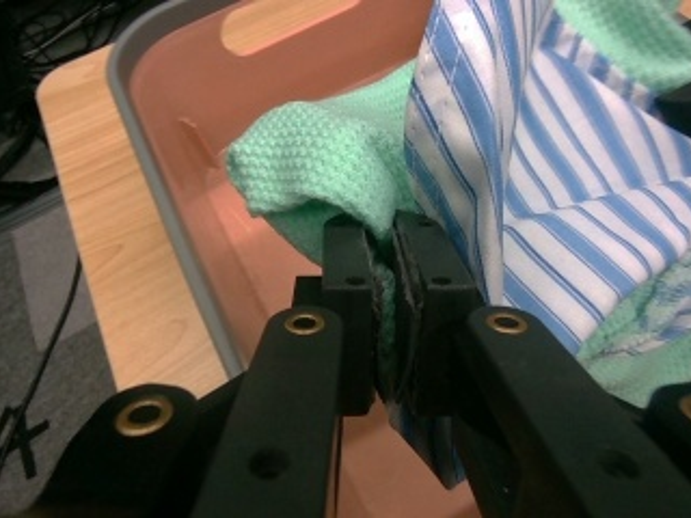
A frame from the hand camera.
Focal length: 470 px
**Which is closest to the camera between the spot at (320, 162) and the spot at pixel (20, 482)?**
spot at (320, 162)

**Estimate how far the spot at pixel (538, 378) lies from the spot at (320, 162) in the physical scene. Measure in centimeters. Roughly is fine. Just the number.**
6

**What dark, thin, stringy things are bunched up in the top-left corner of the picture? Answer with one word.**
Cables

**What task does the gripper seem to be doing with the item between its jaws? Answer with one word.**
Grasping

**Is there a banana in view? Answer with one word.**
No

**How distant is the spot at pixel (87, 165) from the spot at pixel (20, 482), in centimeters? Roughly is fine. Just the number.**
88

